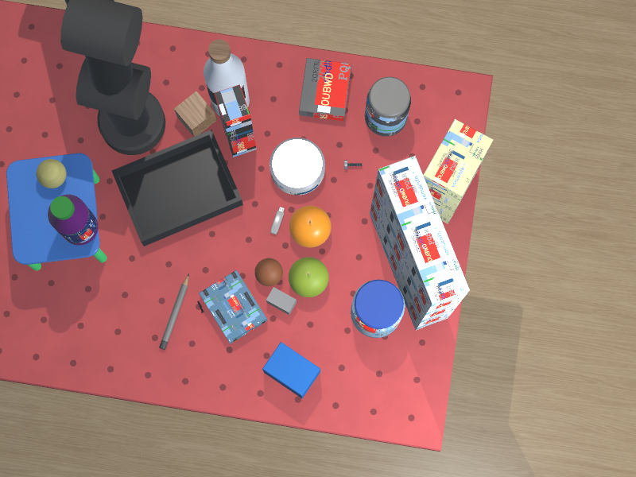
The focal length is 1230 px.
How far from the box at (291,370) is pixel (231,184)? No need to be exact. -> Around 1 ft.
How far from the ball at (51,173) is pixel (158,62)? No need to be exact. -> Around 1 ft.
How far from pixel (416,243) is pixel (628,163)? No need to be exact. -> Around 4 ft.
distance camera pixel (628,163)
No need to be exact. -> Around 9 ft.
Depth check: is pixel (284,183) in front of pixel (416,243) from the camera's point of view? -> No.
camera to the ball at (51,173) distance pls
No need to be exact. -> Around 6 ft.
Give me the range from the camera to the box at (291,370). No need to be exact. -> Around 6 ft.
